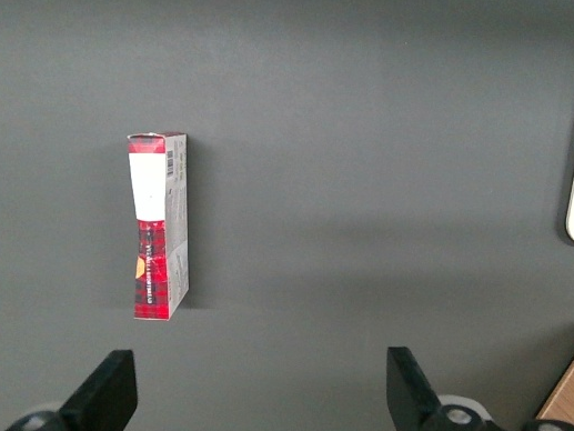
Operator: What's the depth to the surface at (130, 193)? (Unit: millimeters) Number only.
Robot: 551
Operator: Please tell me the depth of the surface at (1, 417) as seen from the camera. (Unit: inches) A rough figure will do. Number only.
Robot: 24
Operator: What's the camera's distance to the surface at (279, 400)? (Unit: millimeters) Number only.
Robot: 593
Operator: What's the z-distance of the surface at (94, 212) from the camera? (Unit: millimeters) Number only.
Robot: 540
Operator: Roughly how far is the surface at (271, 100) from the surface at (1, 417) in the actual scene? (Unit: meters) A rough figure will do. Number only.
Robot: 0.59
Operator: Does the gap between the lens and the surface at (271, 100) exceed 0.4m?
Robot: Yes
